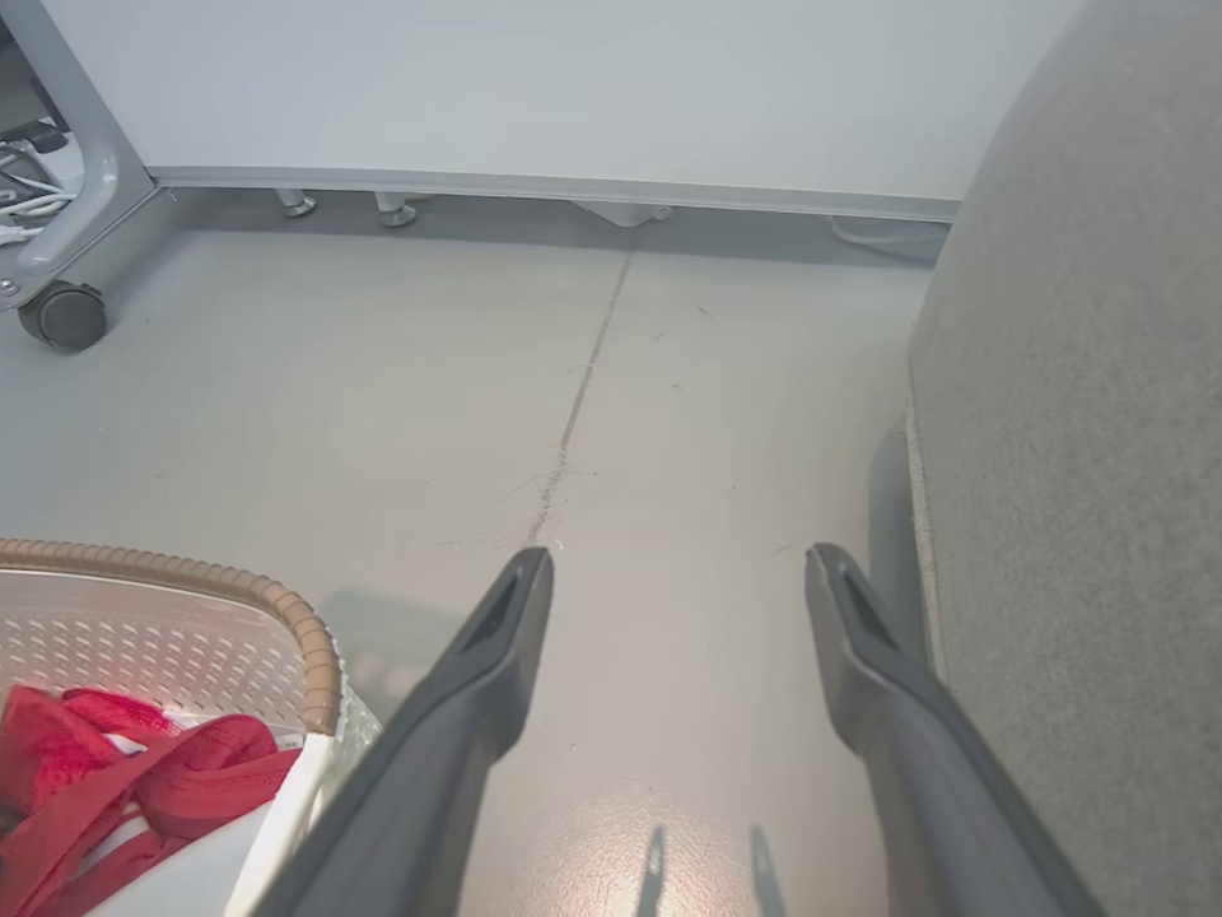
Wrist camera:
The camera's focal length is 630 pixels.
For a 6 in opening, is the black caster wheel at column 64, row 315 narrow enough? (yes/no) yes
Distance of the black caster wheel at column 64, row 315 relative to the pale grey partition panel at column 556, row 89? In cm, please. ~45.9 cm
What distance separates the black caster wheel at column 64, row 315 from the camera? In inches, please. ~20.3 in
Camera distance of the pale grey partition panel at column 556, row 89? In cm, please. ~49.6 cm
